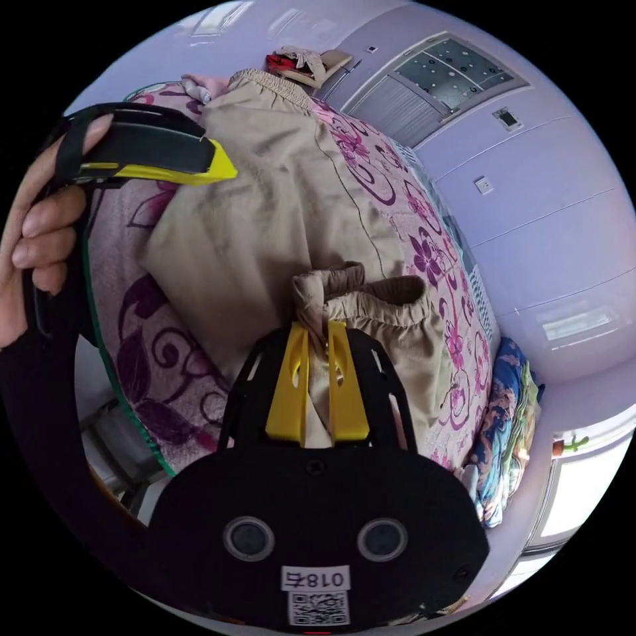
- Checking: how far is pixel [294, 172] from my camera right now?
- 19.4 centimeters
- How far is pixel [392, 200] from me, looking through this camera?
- 37.3 centimeters
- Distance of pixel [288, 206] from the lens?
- 17.7 centimeters
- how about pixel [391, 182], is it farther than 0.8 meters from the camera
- no
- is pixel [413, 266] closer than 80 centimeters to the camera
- yes
